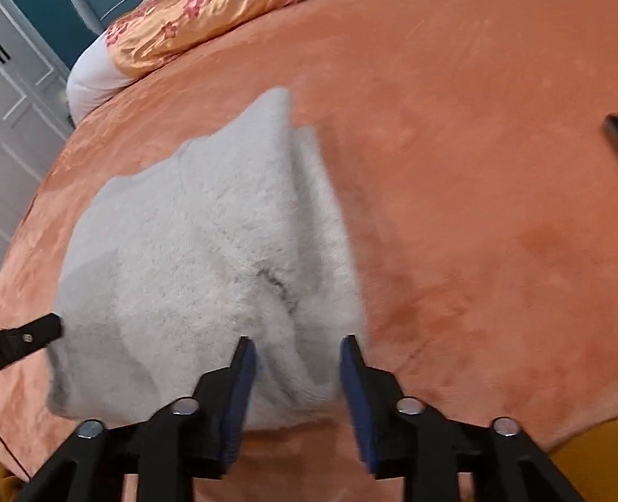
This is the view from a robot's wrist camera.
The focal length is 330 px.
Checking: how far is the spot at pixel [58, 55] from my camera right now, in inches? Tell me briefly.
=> Close to 55.7 inches.
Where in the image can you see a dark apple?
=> I don't see a dark apple.
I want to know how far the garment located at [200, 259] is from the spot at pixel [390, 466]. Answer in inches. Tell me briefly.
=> Looks like 5.5 inches.
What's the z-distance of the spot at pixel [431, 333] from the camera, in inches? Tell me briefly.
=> Roughly 6.4 inches from the viewpoint.
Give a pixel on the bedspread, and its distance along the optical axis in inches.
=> [481, 180], 8.0 inches
